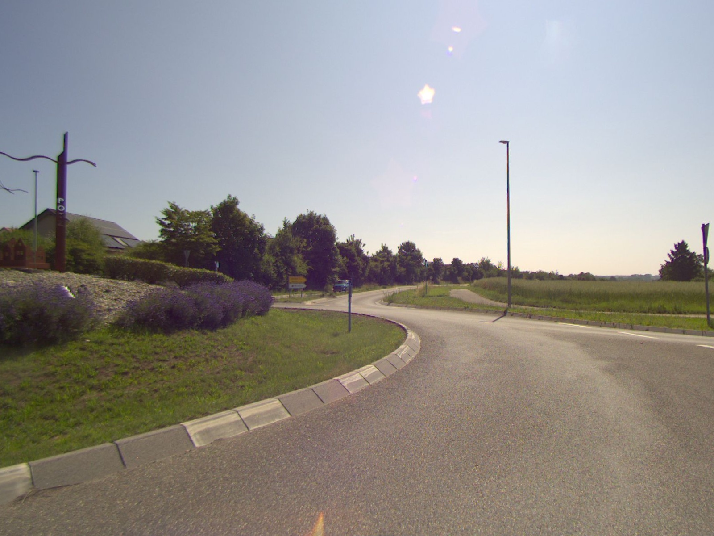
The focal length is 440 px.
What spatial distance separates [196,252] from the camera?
37.9 m

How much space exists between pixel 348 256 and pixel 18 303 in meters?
71.0

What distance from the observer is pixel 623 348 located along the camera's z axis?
8951mm

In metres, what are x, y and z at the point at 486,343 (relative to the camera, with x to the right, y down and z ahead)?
(2.78, 1.56, 9.21)

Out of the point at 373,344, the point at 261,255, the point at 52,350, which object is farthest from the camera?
the point at 261,255

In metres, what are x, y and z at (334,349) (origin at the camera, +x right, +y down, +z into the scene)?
(-0.47, 1.61, 9.14)

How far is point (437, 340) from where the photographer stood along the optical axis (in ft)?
32.0

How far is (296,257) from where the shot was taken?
182ft

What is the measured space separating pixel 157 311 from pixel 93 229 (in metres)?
38.5

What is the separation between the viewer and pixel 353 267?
7688 centimetres

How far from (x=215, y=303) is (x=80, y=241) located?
33.0 m

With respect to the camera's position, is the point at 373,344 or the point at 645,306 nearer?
the point at 373,344

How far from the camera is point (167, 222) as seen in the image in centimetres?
3931

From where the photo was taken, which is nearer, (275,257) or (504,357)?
(504,357)

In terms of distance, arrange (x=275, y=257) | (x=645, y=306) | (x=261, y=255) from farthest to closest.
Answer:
(x=275, y=257) → (x=261, y=255) → (x=645, y=306)

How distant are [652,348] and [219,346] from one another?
8.79 m

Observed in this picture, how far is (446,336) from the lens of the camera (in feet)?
33.7

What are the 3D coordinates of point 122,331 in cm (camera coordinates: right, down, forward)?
(-363, 95, 711)

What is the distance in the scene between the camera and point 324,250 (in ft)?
201

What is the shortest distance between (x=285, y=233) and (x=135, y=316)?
1824 inches

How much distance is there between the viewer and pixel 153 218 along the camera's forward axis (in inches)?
1516

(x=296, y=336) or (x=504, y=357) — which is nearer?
(x=504, y=357)

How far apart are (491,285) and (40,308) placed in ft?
115
